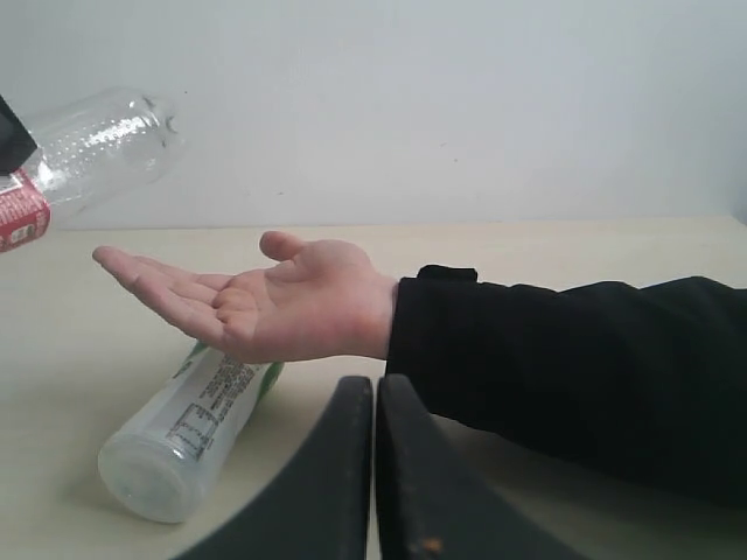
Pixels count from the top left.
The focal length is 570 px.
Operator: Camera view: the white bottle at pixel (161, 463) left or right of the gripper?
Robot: left
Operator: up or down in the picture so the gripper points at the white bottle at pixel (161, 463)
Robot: down
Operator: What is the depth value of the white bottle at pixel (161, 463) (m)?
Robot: 0.304 m
